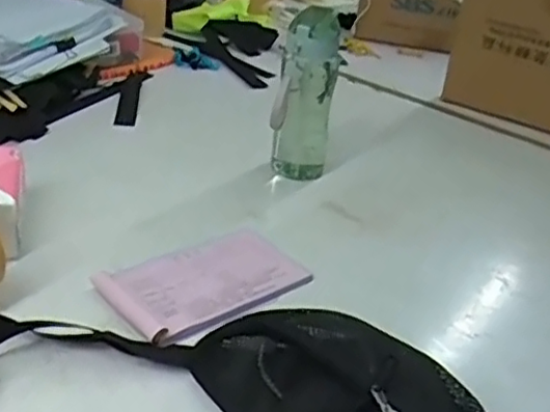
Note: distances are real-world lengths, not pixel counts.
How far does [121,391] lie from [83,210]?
314mm

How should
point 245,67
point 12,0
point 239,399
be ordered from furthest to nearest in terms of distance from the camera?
point 245,67
point 12,0
point 239,399

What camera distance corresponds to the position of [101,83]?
3.505ft

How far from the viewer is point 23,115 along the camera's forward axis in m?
0.923

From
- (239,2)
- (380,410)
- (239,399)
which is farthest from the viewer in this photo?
(239,2)

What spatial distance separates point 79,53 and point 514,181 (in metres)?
0.678

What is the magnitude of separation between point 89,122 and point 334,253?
0.415 meters

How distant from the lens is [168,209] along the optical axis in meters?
0.841

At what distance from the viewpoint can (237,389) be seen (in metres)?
0.543

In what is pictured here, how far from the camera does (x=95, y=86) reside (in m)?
1.052

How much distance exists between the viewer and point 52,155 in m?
0.873

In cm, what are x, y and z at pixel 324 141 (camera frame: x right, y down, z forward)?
(6.4, -8.3, 87.8)

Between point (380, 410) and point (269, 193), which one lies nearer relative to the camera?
point (380, 410)

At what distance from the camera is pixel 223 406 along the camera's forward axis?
1.752 feet

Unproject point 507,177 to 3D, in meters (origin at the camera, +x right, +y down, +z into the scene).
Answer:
(0.353, -0.043, 1.032)

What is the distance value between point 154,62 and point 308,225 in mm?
519

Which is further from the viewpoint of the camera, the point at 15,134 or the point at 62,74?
the point at 62,74

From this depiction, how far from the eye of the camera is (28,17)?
97.8 centimetres

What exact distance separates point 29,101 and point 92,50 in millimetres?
131

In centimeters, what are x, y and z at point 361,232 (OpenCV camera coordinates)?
(10.0, 3.1, 78.6)

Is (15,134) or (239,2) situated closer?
(15,134)

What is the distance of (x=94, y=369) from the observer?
1.826 ft

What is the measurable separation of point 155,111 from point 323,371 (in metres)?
0.597
